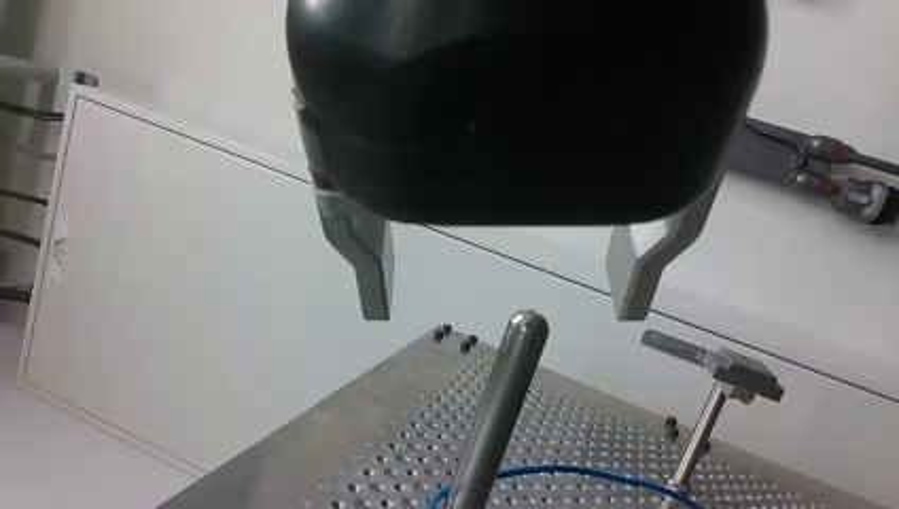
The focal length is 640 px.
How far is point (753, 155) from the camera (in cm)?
120.3
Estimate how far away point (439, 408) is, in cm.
48.6
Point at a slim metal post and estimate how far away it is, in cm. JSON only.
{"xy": [526, 334], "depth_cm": 17.5}
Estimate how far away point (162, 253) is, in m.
1.346
